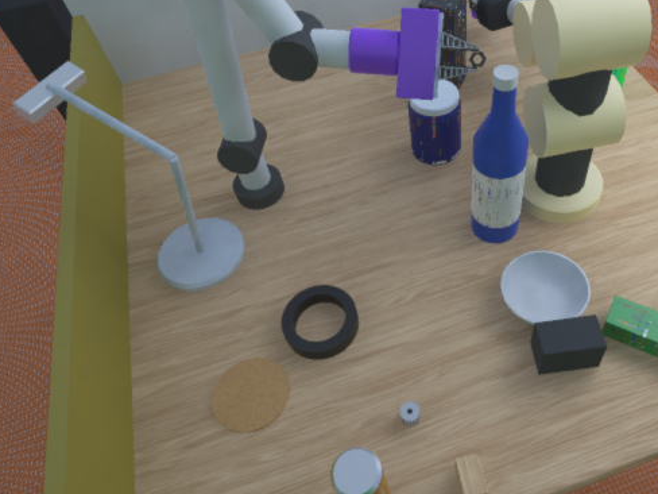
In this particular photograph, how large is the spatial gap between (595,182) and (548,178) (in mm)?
89

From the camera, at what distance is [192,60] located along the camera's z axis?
4.257 feet

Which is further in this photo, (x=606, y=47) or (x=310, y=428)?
(x=310, y=428)

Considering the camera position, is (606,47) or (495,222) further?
(495,222)

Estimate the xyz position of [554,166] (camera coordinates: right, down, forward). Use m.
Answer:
(0.337, -0.120, 0.846)

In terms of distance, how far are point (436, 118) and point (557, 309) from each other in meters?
0.35

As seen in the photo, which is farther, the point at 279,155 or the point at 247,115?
the point at 279,155

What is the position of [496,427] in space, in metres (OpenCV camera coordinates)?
(0.213, 0.229, 0.740)

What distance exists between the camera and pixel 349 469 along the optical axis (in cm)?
61.5

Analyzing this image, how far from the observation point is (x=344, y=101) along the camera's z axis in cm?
116.1

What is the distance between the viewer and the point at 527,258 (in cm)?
84.2

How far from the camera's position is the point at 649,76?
6.297 feet

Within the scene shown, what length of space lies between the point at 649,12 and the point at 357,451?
23.45 inches

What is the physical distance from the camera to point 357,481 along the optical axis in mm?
607

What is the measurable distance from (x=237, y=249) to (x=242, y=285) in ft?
0.20

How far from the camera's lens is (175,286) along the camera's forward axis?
0.95m

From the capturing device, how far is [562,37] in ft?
2.13
